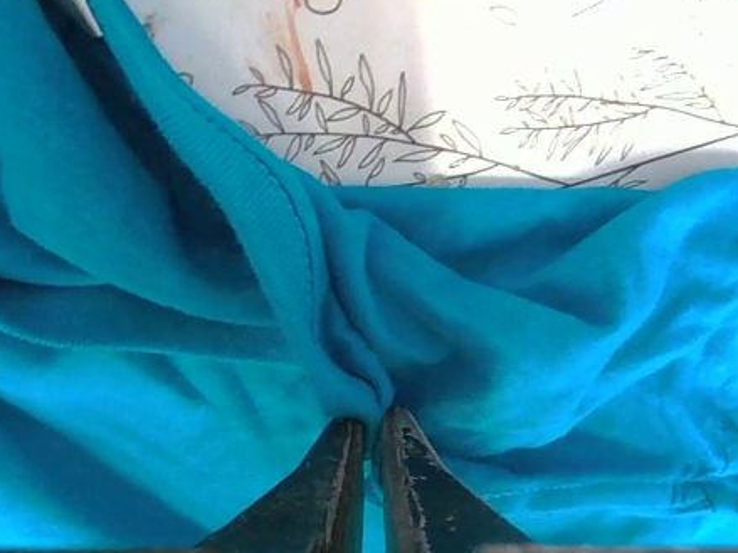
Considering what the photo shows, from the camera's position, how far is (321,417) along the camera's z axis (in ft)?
0.526

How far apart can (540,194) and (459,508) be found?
0.261 feet

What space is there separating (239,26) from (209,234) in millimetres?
37

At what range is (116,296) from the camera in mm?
137

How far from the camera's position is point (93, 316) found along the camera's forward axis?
0.135 metres

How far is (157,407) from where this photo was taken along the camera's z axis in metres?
0.153

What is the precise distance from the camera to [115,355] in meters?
0.144

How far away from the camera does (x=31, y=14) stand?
11.4 centimetres

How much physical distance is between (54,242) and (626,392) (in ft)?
0.432

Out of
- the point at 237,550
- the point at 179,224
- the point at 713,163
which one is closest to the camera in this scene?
the point at 237,550

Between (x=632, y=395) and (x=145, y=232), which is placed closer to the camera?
(x=145, y=232)

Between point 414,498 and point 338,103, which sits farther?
point 338,103

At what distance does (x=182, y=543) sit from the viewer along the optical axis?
170 millimetres

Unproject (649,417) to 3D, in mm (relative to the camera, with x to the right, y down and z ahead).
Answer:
(71, 36, 181)

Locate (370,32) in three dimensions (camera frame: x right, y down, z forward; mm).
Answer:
(0, -43, 132)

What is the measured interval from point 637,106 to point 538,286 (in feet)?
0.135

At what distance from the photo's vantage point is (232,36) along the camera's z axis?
0.128 meters

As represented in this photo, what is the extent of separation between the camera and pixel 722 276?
154 mm

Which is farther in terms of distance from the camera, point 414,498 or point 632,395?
point 632,395

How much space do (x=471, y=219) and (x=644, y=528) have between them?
0.113 m

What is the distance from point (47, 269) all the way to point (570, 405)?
0.353 ft

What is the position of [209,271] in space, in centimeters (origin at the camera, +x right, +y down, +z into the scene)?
(-3.0, -0.1, 13.7)

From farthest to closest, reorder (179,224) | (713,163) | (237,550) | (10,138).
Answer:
(713,163)
(179,224)
(10,138)
(237,550)
